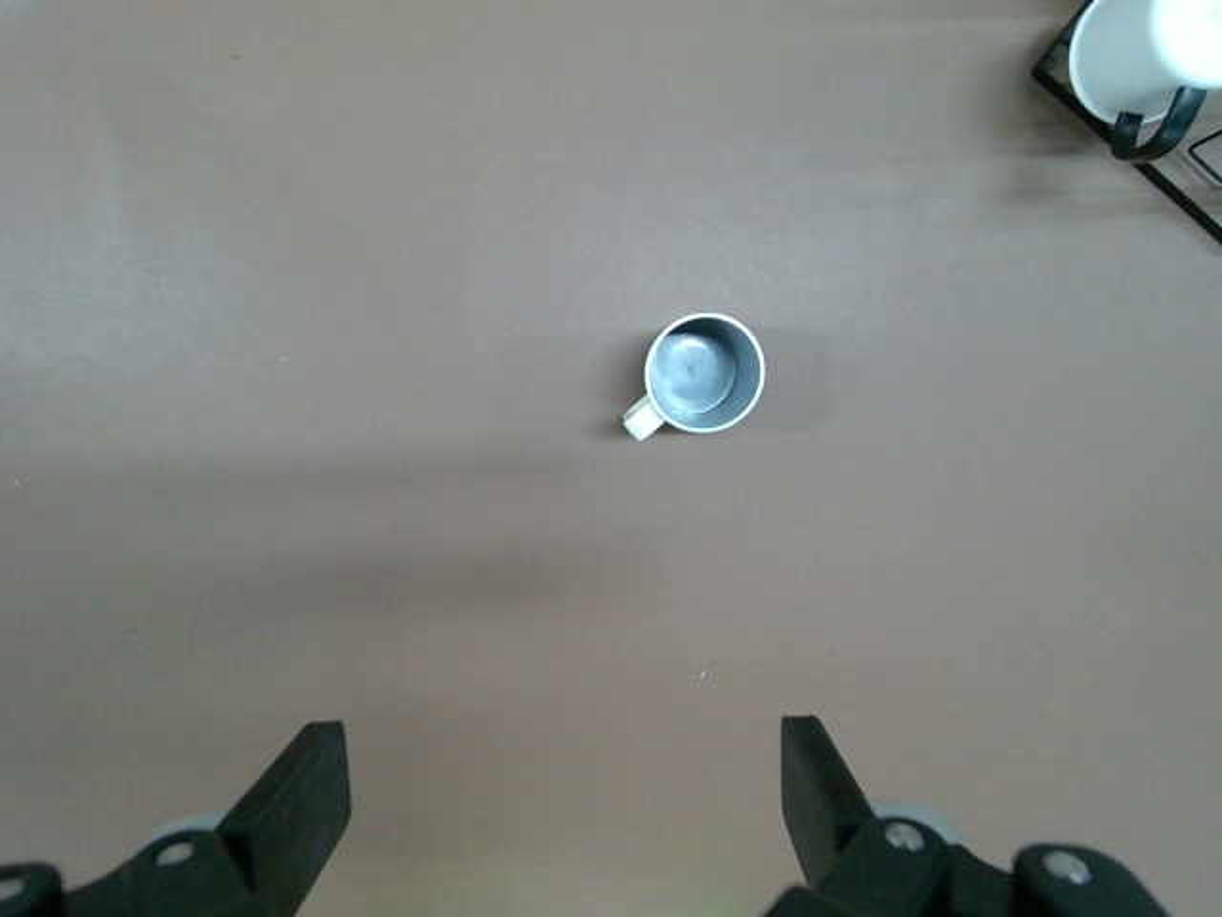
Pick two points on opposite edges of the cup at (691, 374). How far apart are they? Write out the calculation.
True size ≈ 9.3 cm
Endpoints: (685, 317), (698, 432)
Size in pixels = √((698 − 685)² + (432 − 317)²) = 116 px
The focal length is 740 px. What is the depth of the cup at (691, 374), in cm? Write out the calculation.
Distance = focal length × true size ÷ size in pixels = 740 × 9.3 ÷ 116 = 59.3 cm
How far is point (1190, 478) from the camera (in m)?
0.612
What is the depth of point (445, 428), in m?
0.608
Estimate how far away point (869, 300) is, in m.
0.590
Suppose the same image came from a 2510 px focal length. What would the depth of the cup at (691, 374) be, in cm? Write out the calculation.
Distance = focal length × true size ÷ size in pixels = 2510 × 9.3 ÷ 116 = 201.2 cm
